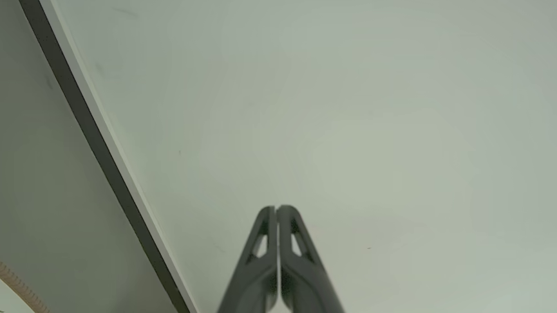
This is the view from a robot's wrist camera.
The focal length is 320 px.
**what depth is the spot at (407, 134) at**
62.0cm

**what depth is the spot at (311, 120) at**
62.1cm

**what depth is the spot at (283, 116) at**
62.3cm

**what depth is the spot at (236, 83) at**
59.7cm

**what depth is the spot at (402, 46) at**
54.4cm

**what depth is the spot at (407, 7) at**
51.3cm

